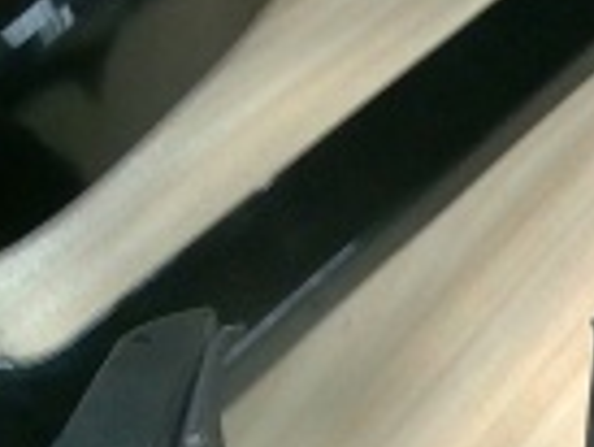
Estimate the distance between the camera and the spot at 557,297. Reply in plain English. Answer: Depth: 19.5 centimetres.
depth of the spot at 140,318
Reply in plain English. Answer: 18.3 centimetres from the camera.
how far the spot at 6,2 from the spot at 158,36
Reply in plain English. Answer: roughly 1.5 centimetres
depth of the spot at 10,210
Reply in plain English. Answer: It's about 9.4 centimetres away.
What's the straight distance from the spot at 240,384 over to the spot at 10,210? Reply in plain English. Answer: Just about 9.4 centimetres.
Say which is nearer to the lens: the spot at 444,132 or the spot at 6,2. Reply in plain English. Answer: The spot at 6,2 is nearer.
